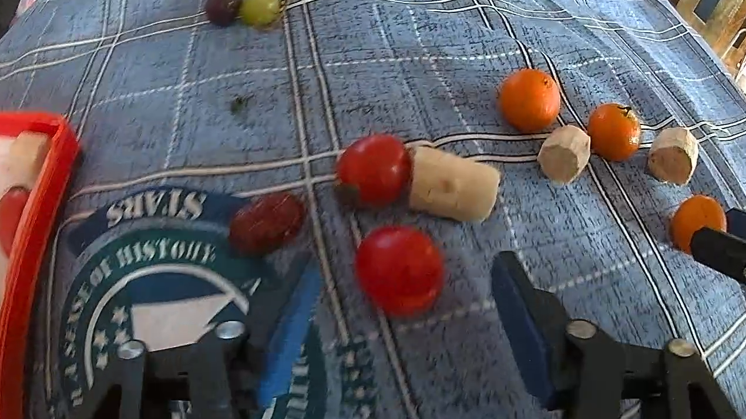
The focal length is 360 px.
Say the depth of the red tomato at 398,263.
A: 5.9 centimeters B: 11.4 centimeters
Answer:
B
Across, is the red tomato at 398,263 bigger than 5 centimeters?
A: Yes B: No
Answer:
B
